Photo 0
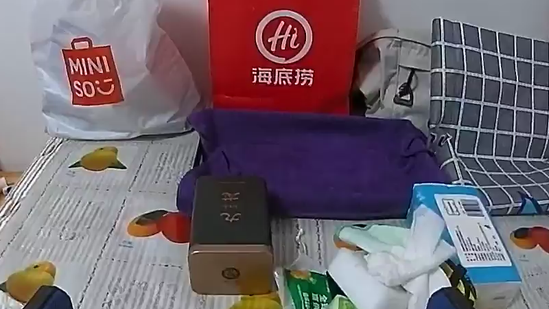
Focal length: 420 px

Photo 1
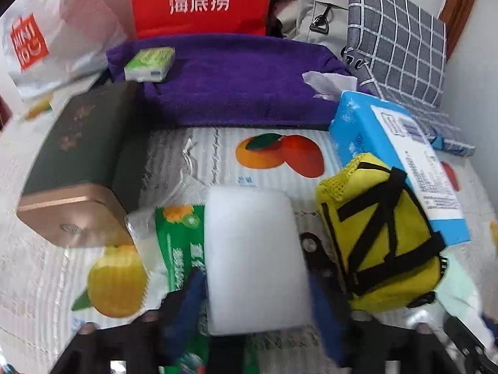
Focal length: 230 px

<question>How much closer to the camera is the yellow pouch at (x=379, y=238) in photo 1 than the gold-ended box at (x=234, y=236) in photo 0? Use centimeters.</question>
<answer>27.5 centimeters</answer>
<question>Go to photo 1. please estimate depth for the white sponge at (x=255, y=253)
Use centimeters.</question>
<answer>11.8 centimeters</answer>
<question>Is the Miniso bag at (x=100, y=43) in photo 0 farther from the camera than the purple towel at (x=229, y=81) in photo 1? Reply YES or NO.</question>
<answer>YES</answer>
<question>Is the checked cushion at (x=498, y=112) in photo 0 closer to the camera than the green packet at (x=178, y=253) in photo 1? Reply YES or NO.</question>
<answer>NO</answer>
